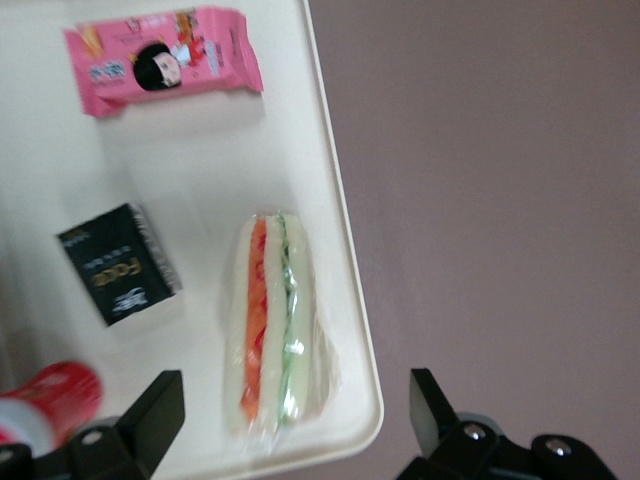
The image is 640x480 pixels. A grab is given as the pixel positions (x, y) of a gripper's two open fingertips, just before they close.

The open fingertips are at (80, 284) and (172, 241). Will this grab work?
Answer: Yes

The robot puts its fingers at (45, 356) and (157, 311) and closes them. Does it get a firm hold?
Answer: No

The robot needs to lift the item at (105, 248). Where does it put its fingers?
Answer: [[67, 277], [183, 244]]

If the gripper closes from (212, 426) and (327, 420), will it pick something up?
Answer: No

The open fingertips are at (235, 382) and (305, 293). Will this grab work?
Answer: No

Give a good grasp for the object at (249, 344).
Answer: [[212, 334], [326, 341]]

